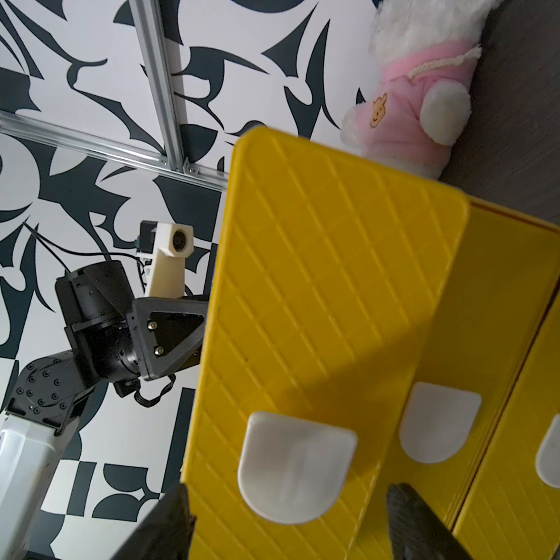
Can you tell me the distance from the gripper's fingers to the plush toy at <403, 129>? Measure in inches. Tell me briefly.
It measures 14.2 inches.
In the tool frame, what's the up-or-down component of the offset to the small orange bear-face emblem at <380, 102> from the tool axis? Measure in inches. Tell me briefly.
Move 4.3 inches up.
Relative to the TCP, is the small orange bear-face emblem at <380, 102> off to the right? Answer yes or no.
yes
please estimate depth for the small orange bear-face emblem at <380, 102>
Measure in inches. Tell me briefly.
About 15.2 inches from the camera.
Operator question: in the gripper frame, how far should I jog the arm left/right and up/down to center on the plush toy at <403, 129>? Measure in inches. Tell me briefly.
Move the gripper 4.2 inches right and 3.3 inches up.
